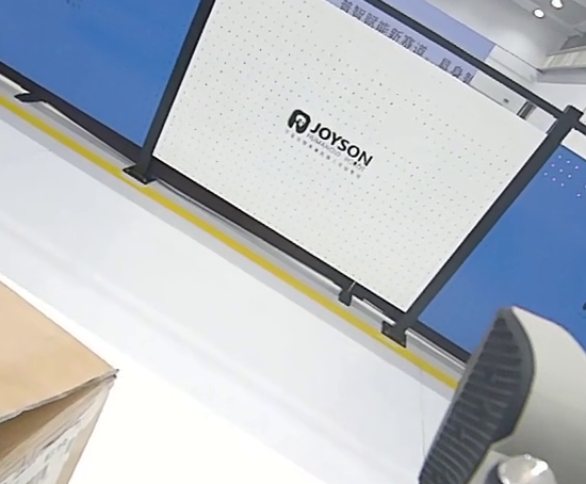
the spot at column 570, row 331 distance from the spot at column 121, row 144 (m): 2.16
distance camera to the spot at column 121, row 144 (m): 2.44
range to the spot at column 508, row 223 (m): 2.21
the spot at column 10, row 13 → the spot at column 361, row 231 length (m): 1.92
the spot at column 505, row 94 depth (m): 2.17
